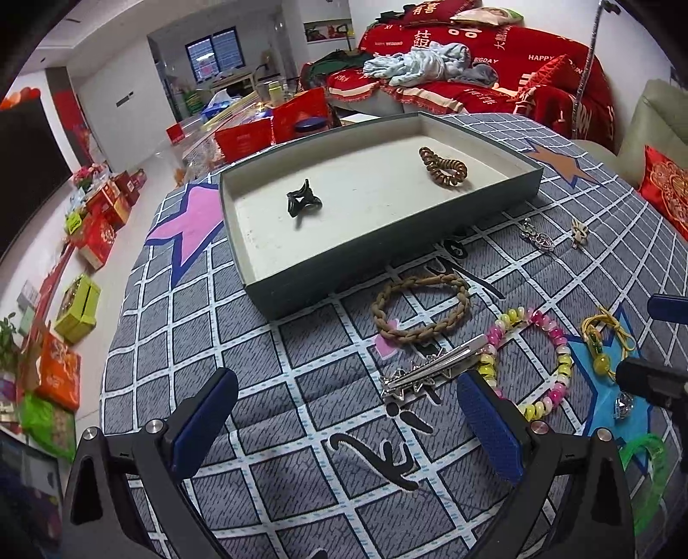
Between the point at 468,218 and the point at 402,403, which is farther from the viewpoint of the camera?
the point at 468,218

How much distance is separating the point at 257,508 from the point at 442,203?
0.696ft

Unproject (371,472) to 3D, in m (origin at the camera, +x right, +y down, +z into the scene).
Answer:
(0.012, 0.085, 0.106)

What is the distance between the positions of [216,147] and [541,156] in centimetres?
77.4

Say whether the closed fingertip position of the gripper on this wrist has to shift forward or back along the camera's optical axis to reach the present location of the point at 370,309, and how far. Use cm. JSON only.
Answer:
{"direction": "forward", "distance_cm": 3.3}

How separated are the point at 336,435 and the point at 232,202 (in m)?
0.260

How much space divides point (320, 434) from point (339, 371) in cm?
3.6

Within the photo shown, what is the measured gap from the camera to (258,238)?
0.728 feet

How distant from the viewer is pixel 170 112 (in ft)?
9.234

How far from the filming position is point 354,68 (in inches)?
71.03

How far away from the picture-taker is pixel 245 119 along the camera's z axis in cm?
76.8

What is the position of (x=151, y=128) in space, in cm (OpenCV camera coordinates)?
(-313.4, -265.1, 273.7)

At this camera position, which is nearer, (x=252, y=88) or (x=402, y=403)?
(x=402, y=403)

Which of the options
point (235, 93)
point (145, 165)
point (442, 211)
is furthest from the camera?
point (235, 93)

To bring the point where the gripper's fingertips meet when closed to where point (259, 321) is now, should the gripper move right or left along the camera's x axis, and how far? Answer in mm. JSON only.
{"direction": "left", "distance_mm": 58}

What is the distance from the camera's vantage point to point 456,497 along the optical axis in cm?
9.0

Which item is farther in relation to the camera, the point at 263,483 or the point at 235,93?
the point at 235,93

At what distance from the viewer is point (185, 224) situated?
10.65 inches

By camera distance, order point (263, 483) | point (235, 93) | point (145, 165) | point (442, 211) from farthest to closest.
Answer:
point (235, 93)
point (145, 165)
point (442, 211)
point (263, 483)

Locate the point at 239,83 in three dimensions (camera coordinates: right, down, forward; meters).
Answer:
(-2.217, -4.353, 3.852)

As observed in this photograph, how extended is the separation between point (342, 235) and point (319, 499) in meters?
0.180

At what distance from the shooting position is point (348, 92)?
1.621m

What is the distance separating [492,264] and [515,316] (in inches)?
1.93

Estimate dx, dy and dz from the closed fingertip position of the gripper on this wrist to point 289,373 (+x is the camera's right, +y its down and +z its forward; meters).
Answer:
(-0.033, 0.010, 0.013)

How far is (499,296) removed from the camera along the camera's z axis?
6.06 inches

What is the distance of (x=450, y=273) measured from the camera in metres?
0.171

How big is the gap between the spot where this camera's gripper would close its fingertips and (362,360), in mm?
15
